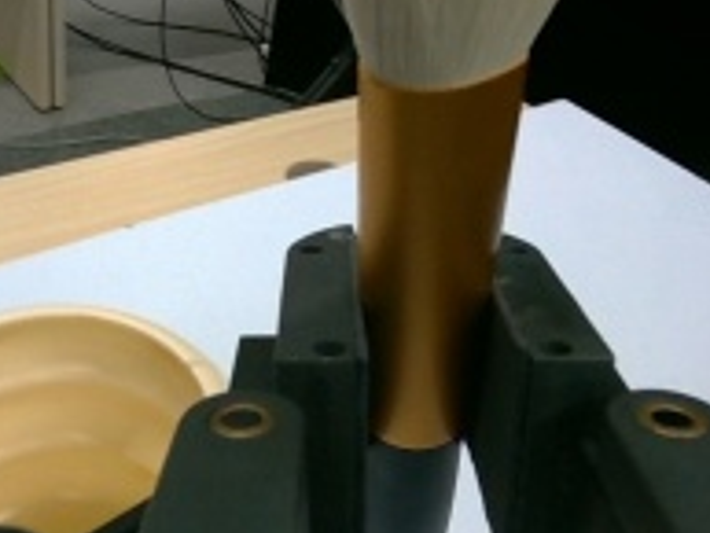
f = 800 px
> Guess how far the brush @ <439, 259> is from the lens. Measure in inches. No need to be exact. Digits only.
3
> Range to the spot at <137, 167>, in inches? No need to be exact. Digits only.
20
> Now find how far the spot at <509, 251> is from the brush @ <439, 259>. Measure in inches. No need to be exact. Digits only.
1
